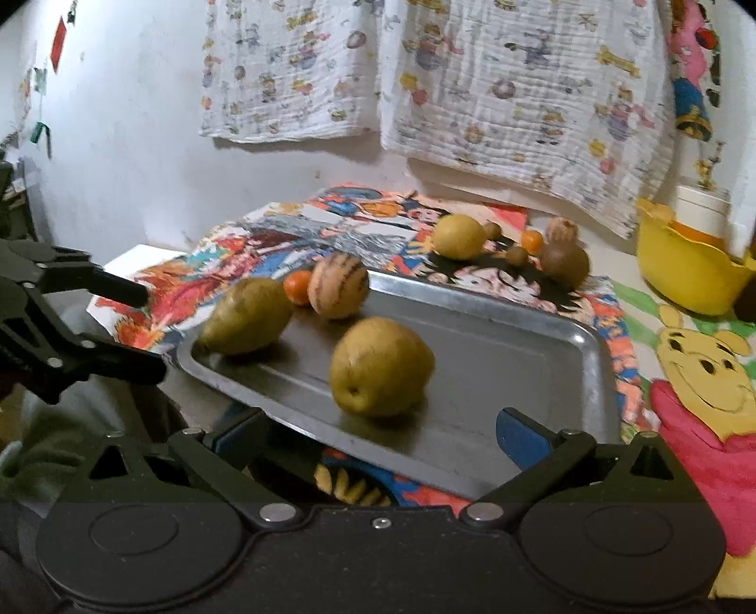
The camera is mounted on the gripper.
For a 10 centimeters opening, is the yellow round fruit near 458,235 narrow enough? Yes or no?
yes
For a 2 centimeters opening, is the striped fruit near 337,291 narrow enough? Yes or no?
no
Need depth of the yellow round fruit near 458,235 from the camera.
38.0 centimeters
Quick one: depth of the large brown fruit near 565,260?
34.7 centimeters
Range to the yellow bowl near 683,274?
30.3 centimeters
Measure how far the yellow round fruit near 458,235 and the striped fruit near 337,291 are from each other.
17.6 centimeters
